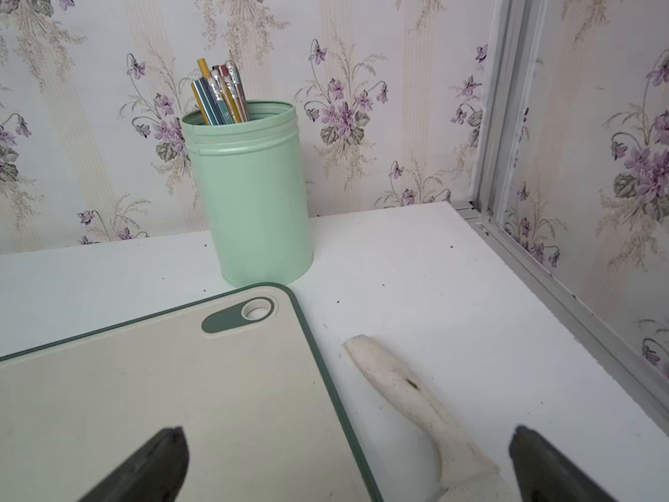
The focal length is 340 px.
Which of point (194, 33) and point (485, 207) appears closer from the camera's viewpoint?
point (194, 33)

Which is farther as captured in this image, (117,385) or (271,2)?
(271,2)

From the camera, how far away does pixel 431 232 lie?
43.4 centimetres

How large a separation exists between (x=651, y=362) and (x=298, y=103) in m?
0.460

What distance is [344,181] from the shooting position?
1.638ft

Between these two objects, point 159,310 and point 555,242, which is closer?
point 159,310

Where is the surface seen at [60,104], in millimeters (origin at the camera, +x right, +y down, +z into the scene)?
(-331, -164, 412)

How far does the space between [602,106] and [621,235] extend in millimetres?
121

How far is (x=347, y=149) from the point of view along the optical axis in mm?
478

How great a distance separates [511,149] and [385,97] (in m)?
0.189

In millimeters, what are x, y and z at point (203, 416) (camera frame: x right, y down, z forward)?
(-93, 110, 240)

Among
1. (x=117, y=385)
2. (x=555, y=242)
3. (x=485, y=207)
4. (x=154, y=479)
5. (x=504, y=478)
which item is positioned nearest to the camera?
(x=154, y=479)

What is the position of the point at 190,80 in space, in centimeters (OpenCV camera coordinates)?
(-17.6, -19.3, 41.6)

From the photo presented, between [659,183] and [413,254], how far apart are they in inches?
8.84

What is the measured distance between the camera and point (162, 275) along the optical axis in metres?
0.393

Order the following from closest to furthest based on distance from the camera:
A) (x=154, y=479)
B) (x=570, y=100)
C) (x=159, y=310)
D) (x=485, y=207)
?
1. (x=154, y=479)
2. (x=159, y=310)
3. (x=570, y=100)
4. (x=485, y=207)

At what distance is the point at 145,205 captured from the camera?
48.1 cm

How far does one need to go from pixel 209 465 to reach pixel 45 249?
0.458m

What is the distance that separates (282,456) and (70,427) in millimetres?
154

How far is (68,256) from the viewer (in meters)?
0.440

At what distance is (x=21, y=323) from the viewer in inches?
13.12

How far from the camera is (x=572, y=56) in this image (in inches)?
14.39

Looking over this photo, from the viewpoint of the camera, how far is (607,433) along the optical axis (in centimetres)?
21.8
